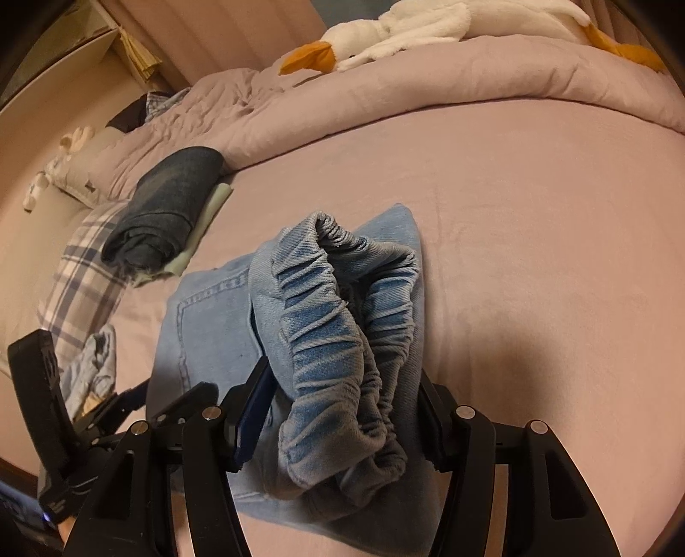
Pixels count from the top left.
Measured from the camera, the bunched elastic waistband at <342, 325> is 8 centimeters away.
Measured from the camera, the point at <335, 315> is 9 centimeters away.
Measured from the camera, the point at <147, 277> is 35 centimeters away.
Measured from the camera, the point at <263, 388> is 9 centimeters away.
Measured from the camera, the point at <379, 114> is 29 centimeters away.
Measured from the camera, the point at <163, 450> is 6 centimeters away.
